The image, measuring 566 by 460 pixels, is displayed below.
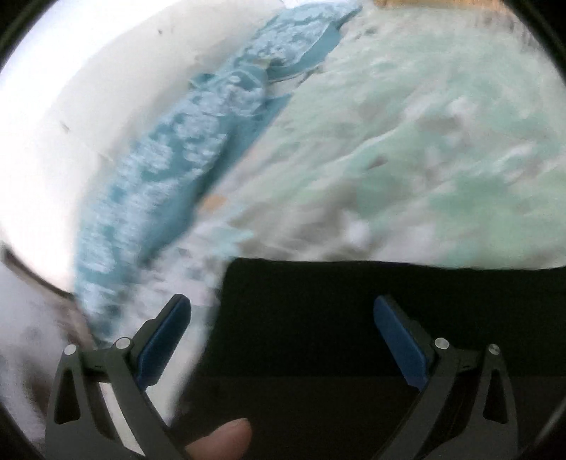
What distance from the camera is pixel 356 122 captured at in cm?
18.5

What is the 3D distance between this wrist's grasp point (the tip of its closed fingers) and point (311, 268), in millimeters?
24

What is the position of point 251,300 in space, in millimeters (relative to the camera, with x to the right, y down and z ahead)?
(-19, 43, 137)

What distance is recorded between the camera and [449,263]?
0.09 metres

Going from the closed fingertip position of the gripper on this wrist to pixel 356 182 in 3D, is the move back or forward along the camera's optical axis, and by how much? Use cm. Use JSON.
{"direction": "forward", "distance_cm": 2.2}

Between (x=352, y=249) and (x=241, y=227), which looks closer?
(x=352, y=249)

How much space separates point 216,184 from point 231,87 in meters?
0.20

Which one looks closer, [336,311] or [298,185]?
[336,311]

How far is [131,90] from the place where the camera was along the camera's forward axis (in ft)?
1.39

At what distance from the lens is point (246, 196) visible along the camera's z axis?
0.23 m

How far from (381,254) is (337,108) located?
188mm

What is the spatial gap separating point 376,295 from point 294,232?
0.08 meters

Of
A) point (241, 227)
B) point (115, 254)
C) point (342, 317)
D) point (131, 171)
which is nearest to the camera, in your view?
point (342, 317)

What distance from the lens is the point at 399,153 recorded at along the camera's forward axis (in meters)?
0.14

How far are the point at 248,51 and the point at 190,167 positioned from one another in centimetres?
42.9

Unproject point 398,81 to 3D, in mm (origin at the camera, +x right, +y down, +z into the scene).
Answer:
(137, -176, 177)

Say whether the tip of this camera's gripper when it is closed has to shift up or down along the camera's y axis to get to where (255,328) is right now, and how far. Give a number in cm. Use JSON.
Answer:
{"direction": "down", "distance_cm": 2.2}

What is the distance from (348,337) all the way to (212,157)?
0.30 meters

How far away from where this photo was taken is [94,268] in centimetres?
29.2

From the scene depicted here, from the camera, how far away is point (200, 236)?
0.26 meters

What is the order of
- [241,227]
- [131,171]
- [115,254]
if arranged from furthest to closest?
[131,171] → [115,254] → [241,227]

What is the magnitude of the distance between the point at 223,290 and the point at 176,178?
9.94 inches

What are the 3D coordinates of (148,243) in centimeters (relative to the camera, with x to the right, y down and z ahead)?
(-22.1, 1.5, 31.7)

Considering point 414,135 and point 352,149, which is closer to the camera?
point 414,135

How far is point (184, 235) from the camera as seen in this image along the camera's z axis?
0.28m

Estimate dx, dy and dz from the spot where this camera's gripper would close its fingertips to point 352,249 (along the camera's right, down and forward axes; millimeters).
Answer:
(45, -25, 1)

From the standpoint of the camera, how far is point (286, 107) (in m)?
0.30
